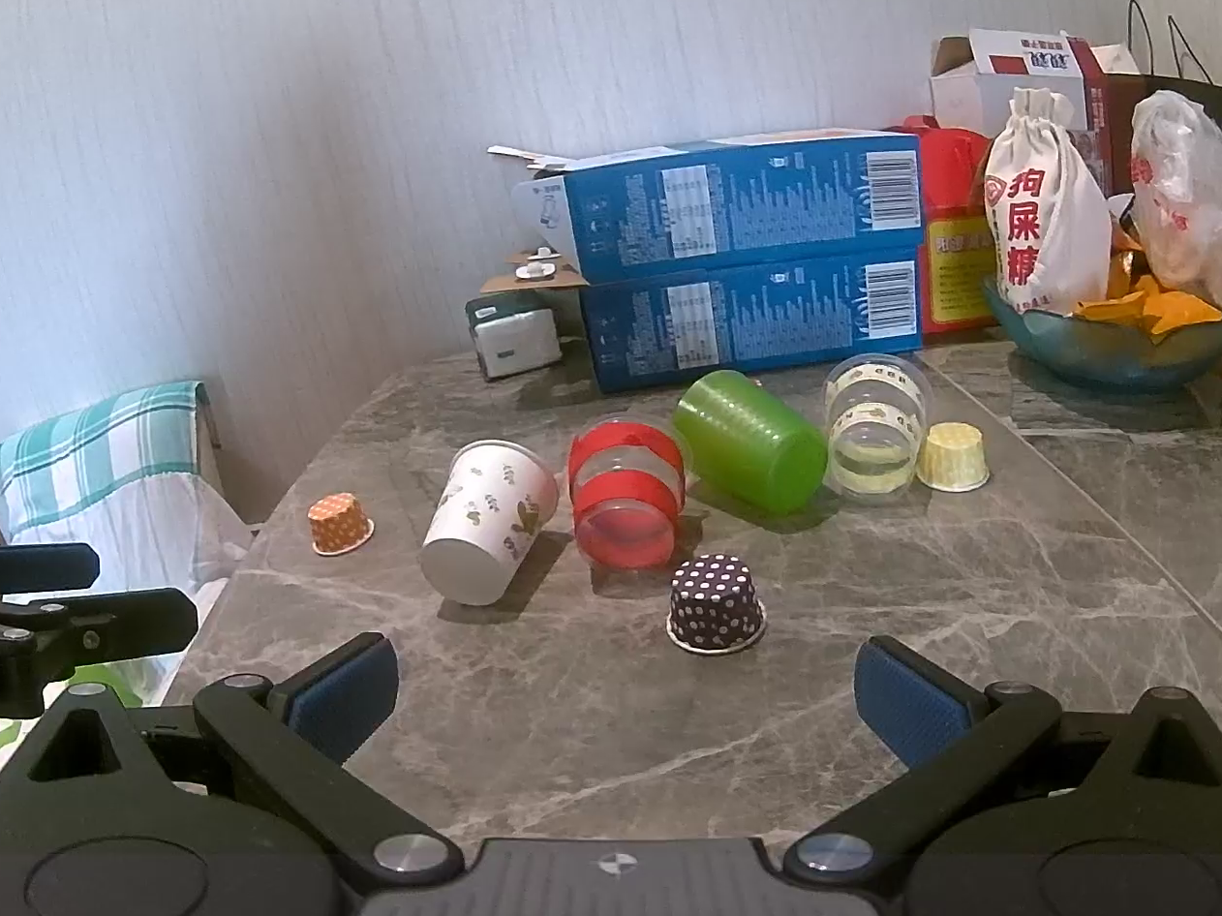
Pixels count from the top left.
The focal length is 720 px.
Question: In standard pixel coordinates, does the green cup at pixel <751, 446> have a smaller x-coordinate than the white patterned paper cup at pixel <499, 499>?
Answer: no

Question: If the goal is to get the white drawstring bag at pixel <1048, 210> farther from the photo's vertical midline, should I tap its right or left side?
Answer: left

Question: If the green cup at pixel <751, 446> were shoved straight away from the white patterned paper cup at pixel <499, 499>, which way would it slide in the camera's view, left or right?
Answer: right

Question: Would you need to add to the white drawstring bag at pixel <1048, 210>'s x-coordinate to reach the centre's x?
Answer: no

